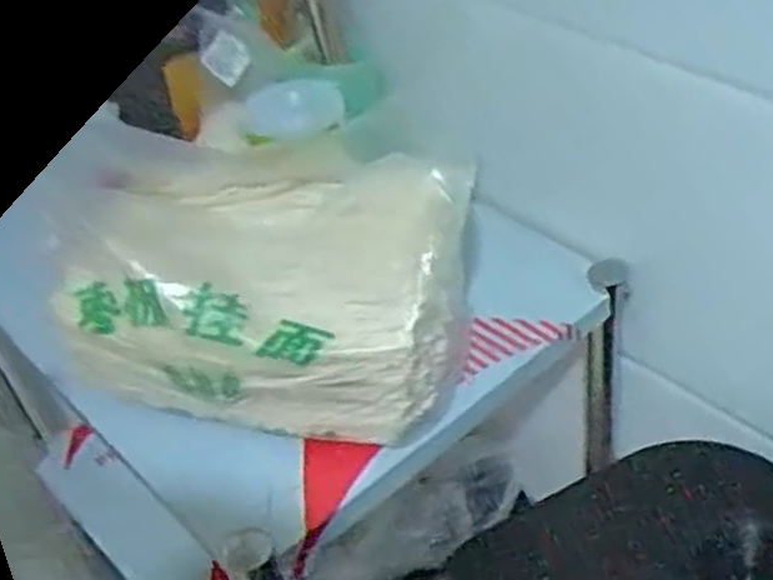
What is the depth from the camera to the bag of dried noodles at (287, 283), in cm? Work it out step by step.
Opposite edges: (49, 299), (465, 299)
True size parallel to the image plane ≈ 30.2 cm
Size in pixels = 465 − 49 = 416 px
Focal length ≈ 900 px
Distance = focal length × true size / size in pixels = 900 × 30.2 / 416 = 65.3 cm
